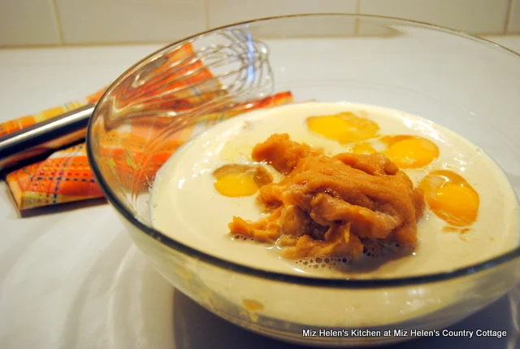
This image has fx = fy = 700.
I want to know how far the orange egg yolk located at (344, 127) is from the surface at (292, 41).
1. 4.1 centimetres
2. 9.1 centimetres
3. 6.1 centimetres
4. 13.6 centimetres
2.
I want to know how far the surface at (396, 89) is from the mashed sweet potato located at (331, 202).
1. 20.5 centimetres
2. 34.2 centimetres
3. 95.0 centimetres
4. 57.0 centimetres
1.
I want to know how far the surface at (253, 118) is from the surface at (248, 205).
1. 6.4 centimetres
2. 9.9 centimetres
2.
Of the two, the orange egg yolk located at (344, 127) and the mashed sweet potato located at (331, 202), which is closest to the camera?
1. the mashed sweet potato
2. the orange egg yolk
1.
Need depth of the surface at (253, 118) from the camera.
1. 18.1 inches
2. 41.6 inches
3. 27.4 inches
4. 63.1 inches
1.
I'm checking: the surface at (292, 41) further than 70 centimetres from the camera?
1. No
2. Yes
1.
